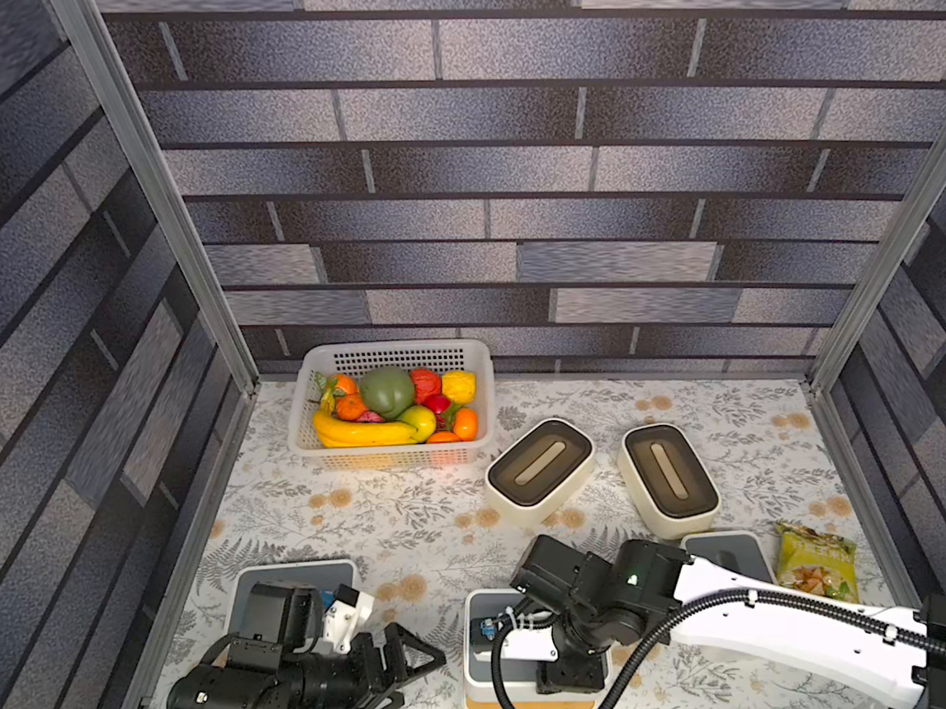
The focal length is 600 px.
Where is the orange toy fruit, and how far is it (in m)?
(465, 423), 1.085 m
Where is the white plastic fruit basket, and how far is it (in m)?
(359, 403), 1.097 m
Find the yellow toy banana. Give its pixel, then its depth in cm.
(333, 433), 102.0 cm
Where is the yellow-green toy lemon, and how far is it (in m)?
(420, 416), 1.061 m
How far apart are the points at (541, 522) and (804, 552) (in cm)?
41.4
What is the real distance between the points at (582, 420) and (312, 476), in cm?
51.7
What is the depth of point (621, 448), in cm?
104.2
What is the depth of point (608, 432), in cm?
114.9
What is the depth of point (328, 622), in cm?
68.0
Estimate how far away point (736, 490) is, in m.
1.067
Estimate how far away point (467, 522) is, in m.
1.025
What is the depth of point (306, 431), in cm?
105.0
